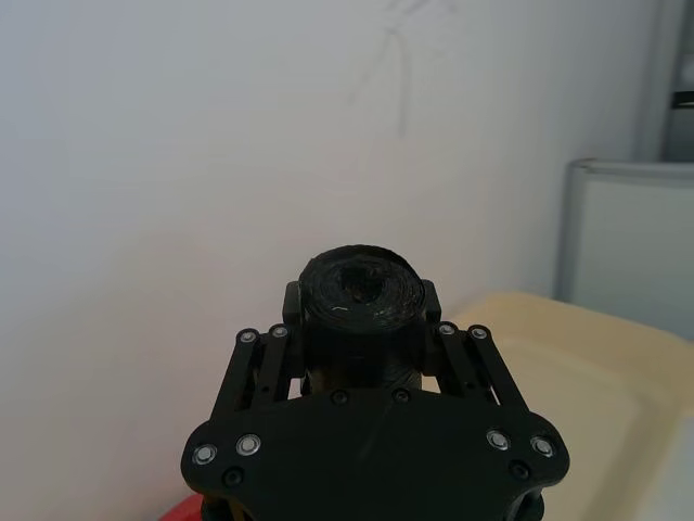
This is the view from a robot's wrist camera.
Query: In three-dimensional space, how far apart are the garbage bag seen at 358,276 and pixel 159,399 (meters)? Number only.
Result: 0.287
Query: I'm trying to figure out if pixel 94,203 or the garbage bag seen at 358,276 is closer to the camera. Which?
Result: garbage bag seen at 358,276
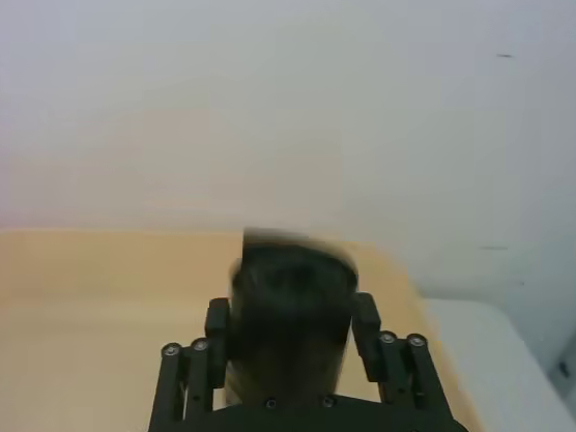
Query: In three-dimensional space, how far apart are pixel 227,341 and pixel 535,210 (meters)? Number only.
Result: 0.362
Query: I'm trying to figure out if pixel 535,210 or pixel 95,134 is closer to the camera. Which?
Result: pixel 95,134
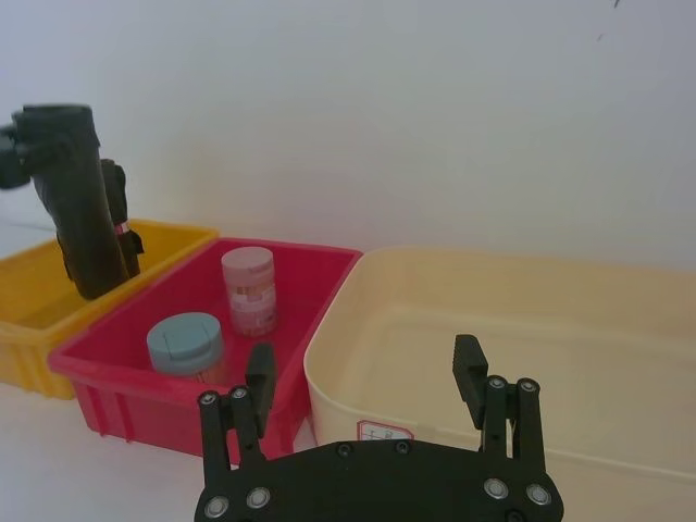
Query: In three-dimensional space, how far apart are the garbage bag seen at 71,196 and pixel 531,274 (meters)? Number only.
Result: 0.420
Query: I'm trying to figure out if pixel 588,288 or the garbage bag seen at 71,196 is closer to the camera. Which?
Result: garbage bag seen at 71,196
